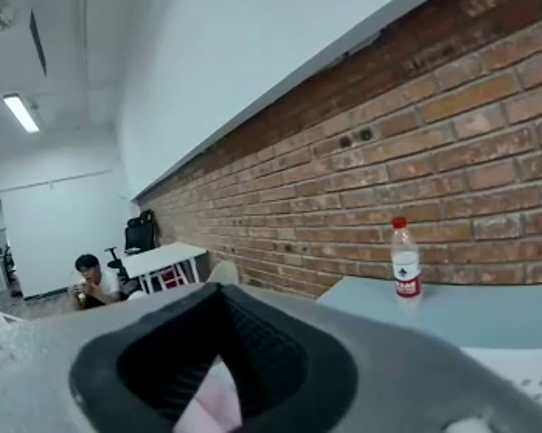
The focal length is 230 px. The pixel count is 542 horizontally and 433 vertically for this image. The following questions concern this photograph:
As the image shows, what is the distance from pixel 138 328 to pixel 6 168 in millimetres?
5318

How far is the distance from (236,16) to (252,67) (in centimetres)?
21.5

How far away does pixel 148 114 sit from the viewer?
5.484ft

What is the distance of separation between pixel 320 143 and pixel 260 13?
467 mm

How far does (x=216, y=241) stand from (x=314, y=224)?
879mm

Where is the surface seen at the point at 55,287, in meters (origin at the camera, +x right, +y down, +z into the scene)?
(-3.755, 1.525, 3.159)

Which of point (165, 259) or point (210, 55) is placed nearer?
point (210, 55)

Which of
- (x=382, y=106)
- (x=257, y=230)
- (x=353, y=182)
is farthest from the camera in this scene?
(x=257, y=230)

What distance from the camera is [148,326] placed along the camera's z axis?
71 mm

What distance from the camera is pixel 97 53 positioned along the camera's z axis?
1.765 meters

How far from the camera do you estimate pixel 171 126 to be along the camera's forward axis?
4.373ft

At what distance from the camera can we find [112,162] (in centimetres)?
359.6

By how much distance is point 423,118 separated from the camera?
51.8 centimetres

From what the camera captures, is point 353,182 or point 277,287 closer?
point 353,182

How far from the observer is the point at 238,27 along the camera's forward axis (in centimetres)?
64.8

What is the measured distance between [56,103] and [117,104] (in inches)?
42.05

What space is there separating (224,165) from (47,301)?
14.597ft

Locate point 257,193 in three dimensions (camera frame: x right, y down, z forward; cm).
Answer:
(-6.3, -10.8, 110.0)

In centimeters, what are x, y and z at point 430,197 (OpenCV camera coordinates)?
(41.0, -3.3, 57.3)

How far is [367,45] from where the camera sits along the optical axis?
0.530m

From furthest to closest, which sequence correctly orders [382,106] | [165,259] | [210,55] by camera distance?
[165,259], [210,55], [382,106]

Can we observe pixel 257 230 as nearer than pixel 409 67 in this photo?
No

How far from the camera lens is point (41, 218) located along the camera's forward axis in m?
2.982
